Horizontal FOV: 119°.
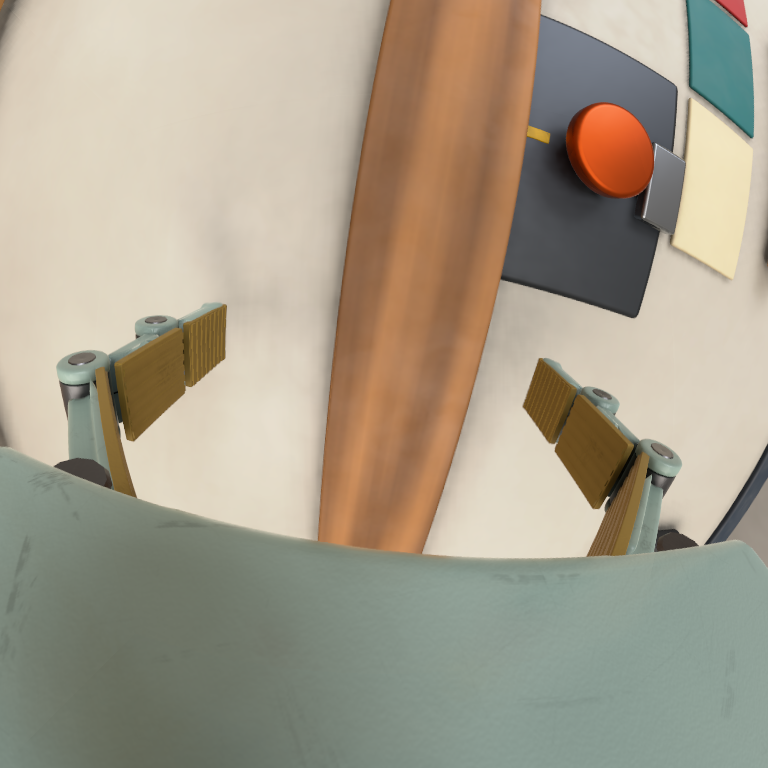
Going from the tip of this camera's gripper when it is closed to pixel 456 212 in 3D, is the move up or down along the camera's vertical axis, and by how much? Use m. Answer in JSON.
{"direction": "up", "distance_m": 0.078}

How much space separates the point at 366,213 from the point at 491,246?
72 mm

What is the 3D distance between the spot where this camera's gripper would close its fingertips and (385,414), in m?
0.050

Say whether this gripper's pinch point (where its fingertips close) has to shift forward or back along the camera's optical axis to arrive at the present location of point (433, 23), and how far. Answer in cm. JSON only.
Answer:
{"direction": "back", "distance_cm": 6.3}

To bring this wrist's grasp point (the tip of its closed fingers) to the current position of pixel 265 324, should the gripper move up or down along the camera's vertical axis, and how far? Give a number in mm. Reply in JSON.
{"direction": "up", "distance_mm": 23}

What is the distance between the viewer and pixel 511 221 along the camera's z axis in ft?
0.607

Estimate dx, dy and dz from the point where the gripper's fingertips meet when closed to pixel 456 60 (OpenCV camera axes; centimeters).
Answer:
(4.2, -16.4, -5.3)

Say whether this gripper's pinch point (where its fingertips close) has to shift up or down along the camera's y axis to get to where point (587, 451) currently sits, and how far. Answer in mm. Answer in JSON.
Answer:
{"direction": "down", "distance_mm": 44}

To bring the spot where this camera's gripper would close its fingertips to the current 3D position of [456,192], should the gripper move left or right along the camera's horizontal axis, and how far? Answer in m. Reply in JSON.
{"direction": "right", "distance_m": 0.041}

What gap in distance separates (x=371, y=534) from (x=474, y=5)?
37.9cm

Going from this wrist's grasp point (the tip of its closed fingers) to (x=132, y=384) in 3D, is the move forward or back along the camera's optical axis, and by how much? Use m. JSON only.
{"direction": "back", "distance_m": 0.089}

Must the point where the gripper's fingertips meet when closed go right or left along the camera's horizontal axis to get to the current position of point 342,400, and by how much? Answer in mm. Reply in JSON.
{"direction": "left", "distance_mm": 25}

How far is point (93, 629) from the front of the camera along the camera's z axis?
0.017 metres

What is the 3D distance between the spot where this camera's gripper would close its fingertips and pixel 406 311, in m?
0.031

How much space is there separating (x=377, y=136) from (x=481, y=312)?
0.116 metres

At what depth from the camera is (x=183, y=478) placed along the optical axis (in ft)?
0.934

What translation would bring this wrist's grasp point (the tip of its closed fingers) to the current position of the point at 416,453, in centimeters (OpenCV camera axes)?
(2.3, 6.3, 4.8)

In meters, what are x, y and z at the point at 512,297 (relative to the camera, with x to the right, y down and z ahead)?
(0.083, -0.056, 0.224)

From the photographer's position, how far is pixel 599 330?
0.763 feet

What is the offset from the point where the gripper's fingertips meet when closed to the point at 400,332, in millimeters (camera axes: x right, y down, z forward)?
(11, -15, 14)
